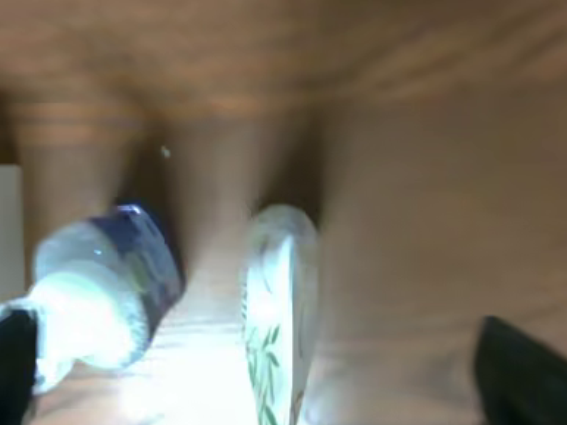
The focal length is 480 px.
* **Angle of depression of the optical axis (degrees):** 83
